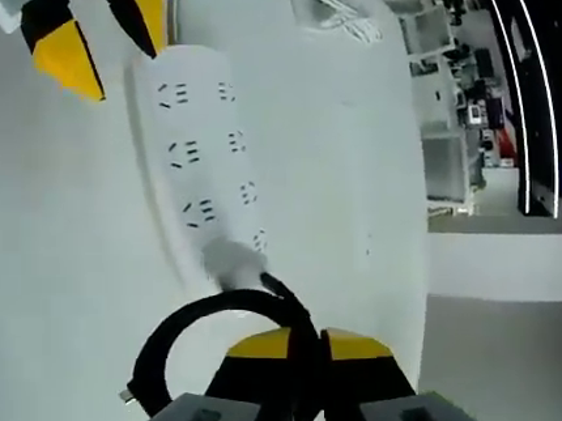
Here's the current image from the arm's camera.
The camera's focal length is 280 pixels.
Which is the far one, pixel [369, 75] or pixel [111, 205]? Answer in a sentence.
I'd go with pixel [369, 75].

Which is the far one, pixel [375, 228] or pixel [424, 378]? Answer in a sentence.
I'd go with pixel [424, 378].

Which is the far one, pixel [469, 103] or pixel [204, 357]? Answer in a sentence.
I'd go with pixel [469, 103].

Estimate the real-world distance between pixel [204, 357] and pixel [424, 378]. [inches] Tell me briefly.
About 107 inches, straight-line.

how far away is pixel [126, 122] from the camera in this shot
[inches] Answer in a sentence.
It's roughly 7 inches from the lens.

